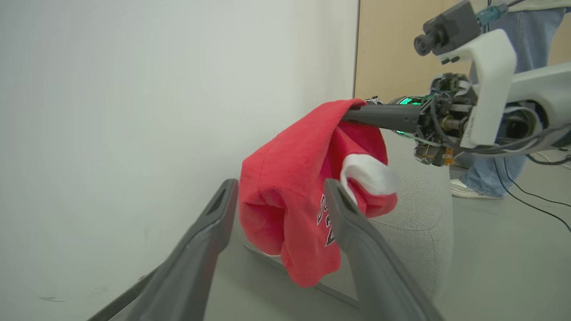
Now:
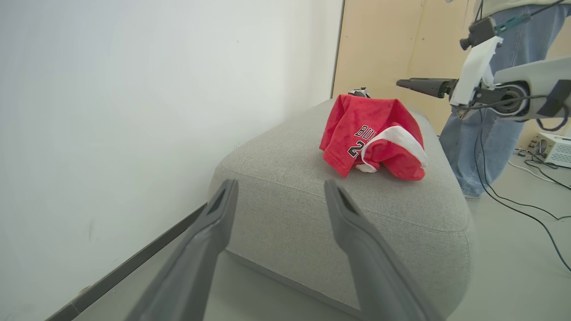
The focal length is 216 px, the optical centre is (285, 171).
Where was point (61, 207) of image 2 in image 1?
[126, 215]
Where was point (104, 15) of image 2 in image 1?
[149, 75]
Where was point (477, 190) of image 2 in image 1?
[498, 190]
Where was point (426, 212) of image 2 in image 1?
[397, 214]
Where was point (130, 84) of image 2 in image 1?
[170, 121]
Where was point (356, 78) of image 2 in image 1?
[375, 83]
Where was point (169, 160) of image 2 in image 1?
[202, 176]
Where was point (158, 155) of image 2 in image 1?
[193, 172]
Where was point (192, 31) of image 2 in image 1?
[214, 72]
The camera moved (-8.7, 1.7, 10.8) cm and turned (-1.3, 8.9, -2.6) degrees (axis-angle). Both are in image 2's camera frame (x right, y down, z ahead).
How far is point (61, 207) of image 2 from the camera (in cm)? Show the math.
Same point in image 1: (126, 215)
Lens distortion: too large to triangulate
Depth by eye ~ 42.6 cm
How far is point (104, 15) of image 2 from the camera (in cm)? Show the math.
Same point in image 1: (149, 75)
Lens distortion: too large to triangulate
Depth by eye ~ 41.6 cm
